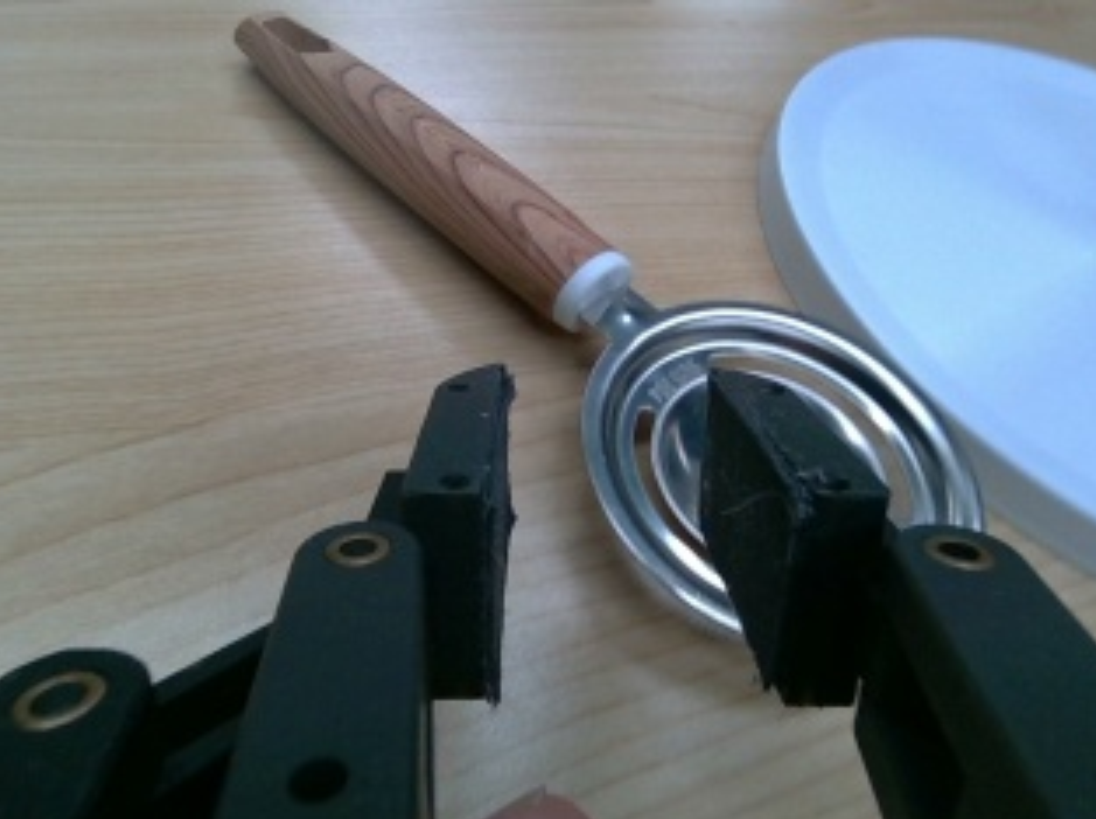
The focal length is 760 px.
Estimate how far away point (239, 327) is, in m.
0.146
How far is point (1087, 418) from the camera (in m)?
0.159
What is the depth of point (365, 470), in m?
0.132
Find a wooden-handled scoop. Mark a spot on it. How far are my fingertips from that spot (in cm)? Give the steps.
Where the fingertips would meet: pixel (597, 470), depth ~ 11.4 cm
Wooden-handled scoop: pixel (453, 180), depth ~ 15.6 cm
Ahead = object depth - fingertip depth = 15.6 - 11.4 = 4.2 cm
Right of the fingertips ~ -2.6 cm
Down from the fingertips ~ -5.7 cm
Distance = sqrt(ahead**2 + right**2 + down**2) = sqrt(4.2**2 + (-2.6)**2 + (-5.7)**2) = 7.5 cm
